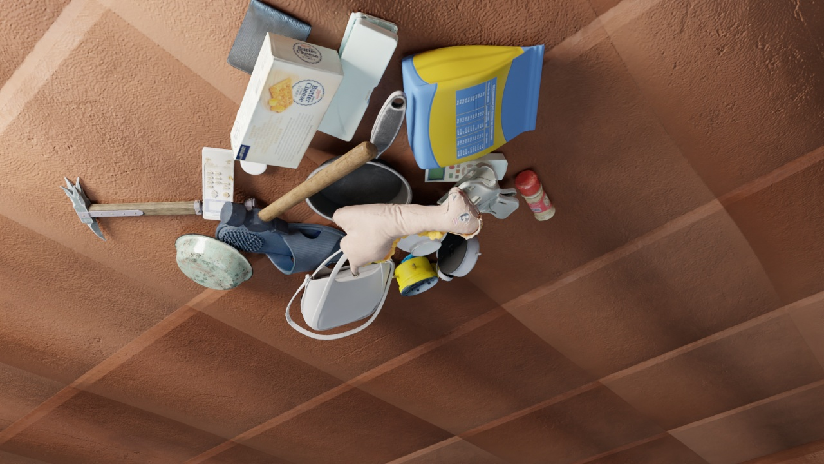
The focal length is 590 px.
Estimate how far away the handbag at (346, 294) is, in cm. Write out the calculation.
Opposite edges: (293, 295), (387, 294)
Physical size ≈ 18.5 cm
Size in the image = √((387 − 293)² + (295 − 294)²) = 94 px
Depth = focal length × physical size ÷ size in the image = 590 × 18.5 ÷ 94 = 116.1 cm
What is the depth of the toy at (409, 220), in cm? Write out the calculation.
Opposite edges: (340, 247), (473, 203)
Physical size ≈ 24.2 cm
Size in the image = √((473 − 340)² + (247 − 203)²) = 140 px
Depth = focal length × physical size ÷ size in the image = 590 × 24.2 ÷ 140 = 102.0 cm
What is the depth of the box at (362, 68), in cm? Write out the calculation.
Opposite edges: (377, 17), (337, 138)
Physical size ≈ 18.9 cm
Size in the image = √((377 − 337)² + (138 − 17)²) = 127 px
Depth = focal length × physical size ÷ size in the image = 590 × 18.9 ÷ 127 = 87.8 cm
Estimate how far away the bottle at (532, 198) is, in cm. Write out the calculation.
Opposite edges: (521, 171), (547, 220)
Physical size ≈ 10.1 cm
Size in the image = √((547 − 521)² + (220 − 171)²) = 55 px
Depth = focal length × physical size ÷ size in the image = 590 × 10.1 ÷ 55 = 108.3 cm
